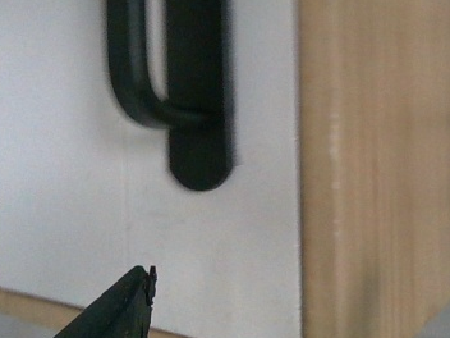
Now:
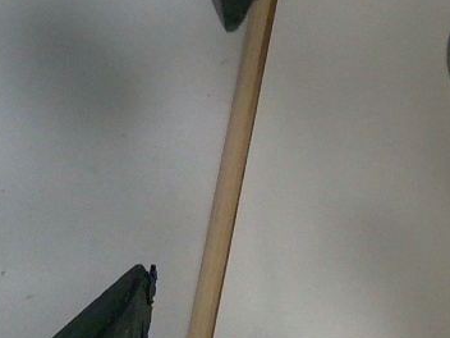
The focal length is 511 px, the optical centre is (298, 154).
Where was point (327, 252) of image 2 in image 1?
[48, 91]
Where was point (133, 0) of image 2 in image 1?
out of view
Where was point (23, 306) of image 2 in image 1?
out of view
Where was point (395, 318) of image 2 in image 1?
[89, 112]
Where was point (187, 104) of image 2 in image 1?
out of view
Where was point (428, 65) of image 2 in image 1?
out of view
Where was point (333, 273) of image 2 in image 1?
[53, 103]
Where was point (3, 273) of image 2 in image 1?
out of view
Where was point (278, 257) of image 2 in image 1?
[21, 111]
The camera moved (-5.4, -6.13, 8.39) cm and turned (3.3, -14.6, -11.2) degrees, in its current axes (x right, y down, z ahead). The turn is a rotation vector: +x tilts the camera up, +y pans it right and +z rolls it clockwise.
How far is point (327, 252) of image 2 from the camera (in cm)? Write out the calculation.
Same point in image 1: (48, 91)
Lens distortion: small
Without the rotation = (48, 91) rotated by (-3.3, 14.6, 11.2) degrees = (207, 93)
Parallax in y = 93 - 252 = -159 px
Pixels from centre = 93 - 154 = -61 px
Depth = (focal length · move down - pixels from centre · move ahead) / parallax = (511 · (-6.13) - (-61) · 8.39) / (-159) = (-3132.43 - (-511.79)) / (-159) = -2620.64 / (-159) = 16.5 cm
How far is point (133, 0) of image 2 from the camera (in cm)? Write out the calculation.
Same point in image 1: out of view, so can't triangulate
Depth ≈ 18.5 cm
